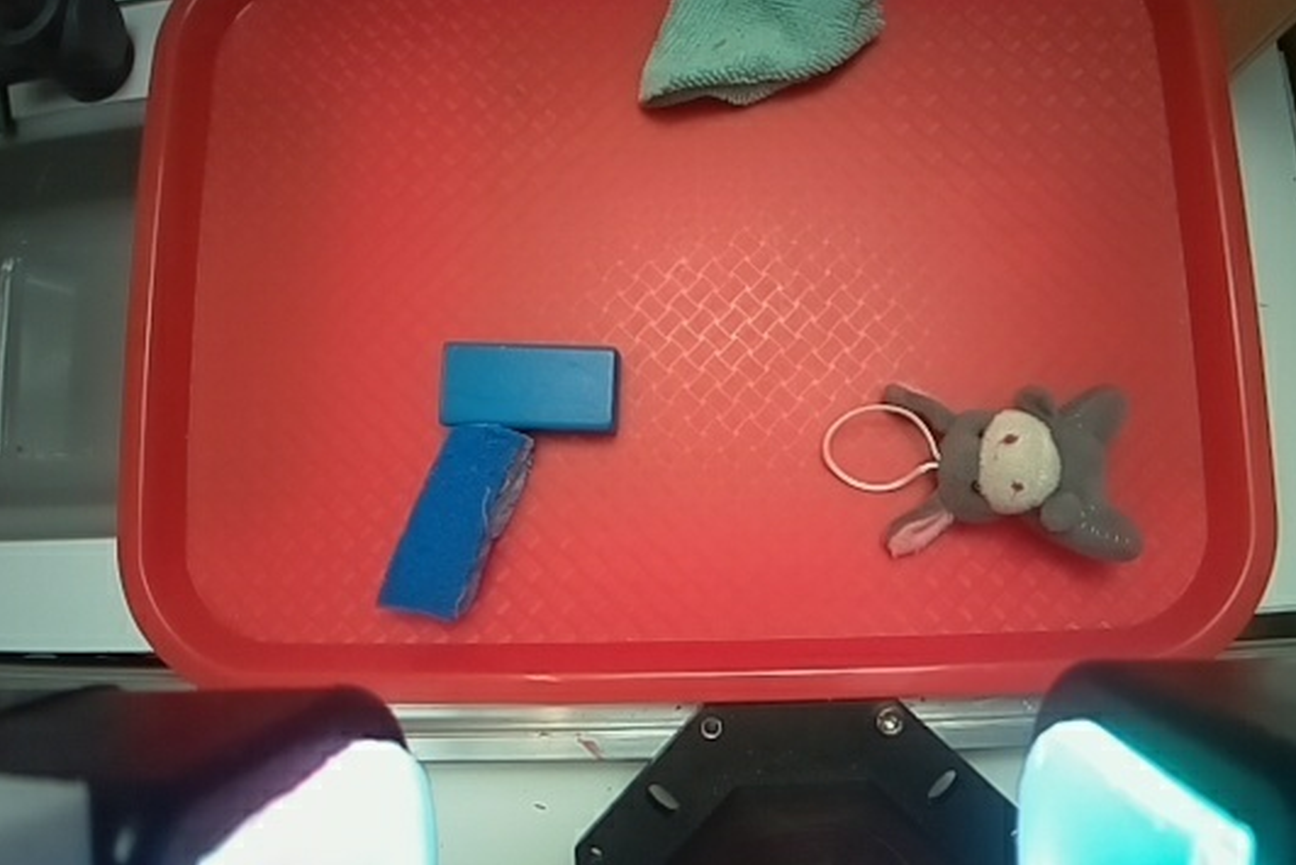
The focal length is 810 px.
Operator: Knock the scrub sponge located at column 459, row 520 into the grey plush toy located at column 1021, row 469: which way does the grey plush toy located at column 1021, row 469 go on camera, left or right?
Robot: right
Operator: If a spotlight sweeping sideways lit the scrub sponge located at column 459, row 520 first and then the grey plush toy located at column 1021, row 469, which way was it moving, left or right?
Robot: right
